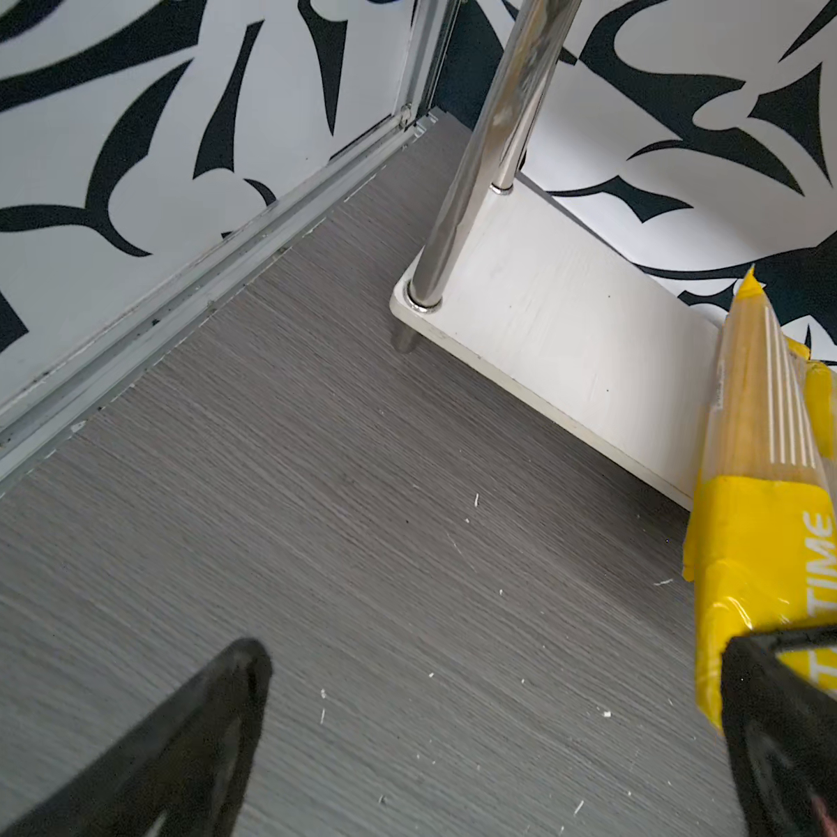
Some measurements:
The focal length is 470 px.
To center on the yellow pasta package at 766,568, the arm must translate right.
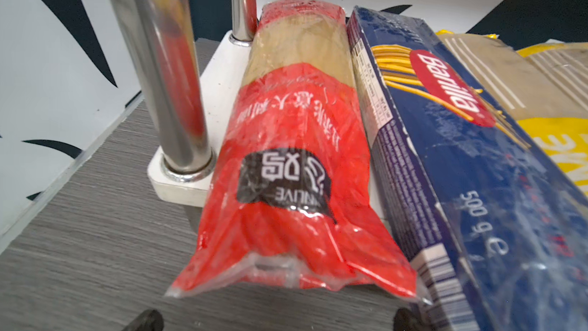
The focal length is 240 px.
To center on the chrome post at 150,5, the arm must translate left.
